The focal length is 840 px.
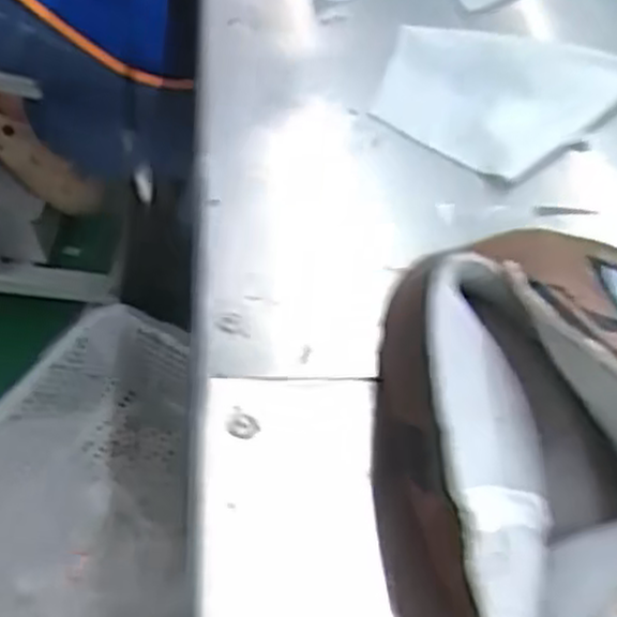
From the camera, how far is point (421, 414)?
0.944ft

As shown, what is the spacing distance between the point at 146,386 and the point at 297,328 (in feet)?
2.369

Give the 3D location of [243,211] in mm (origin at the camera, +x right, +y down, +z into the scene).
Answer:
(-33, -49, 422)

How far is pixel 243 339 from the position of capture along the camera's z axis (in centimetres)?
37.3

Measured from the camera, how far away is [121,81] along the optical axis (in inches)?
33.53

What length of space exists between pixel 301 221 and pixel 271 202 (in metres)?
0.020

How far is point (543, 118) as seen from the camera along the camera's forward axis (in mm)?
462

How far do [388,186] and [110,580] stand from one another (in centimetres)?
63.2

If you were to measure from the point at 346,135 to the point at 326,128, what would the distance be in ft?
0.048

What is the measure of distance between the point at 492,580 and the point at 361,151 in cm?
26.8

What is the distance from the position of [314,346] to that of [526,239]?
10.9 centimetres

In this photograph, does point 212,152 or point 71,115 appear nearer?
point 212,152

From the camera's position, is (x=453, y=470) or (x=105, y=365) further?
(x=105, y=365)

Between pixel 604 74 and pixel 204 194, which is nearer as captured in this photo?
pixel 204 194

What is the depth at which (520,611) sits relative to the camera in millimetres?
246

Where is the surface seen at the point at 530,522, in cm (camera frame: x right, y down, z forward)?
(7.2, 6.9, 27.4)

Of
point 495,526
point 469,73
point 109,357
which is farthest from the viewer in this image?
point 109,357

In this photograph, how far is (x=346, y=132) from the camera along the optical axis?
466 millimetres

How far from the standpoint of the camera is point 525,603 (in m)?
0.249

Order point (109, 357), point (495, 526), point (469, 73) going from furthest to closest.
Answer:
point (109, 357) → point (469, 73) → point (495, 526)

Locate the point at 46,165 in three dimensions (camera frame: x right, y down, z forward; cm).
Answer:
(-35.5, -19.4, 112.4)

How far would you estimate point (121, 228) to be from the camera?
1.245 meters

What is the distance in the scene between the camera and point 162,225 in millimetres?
1206
